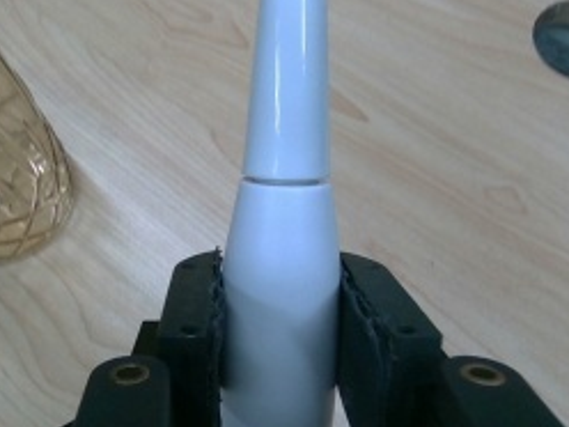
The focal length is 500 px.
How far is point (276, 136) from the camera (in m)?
0.083
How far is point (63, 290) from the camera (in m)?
0.222
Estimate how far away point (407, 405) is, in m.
0.074
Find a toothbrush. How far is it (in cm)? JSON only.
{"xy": [283, 239], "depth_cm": 8.5}
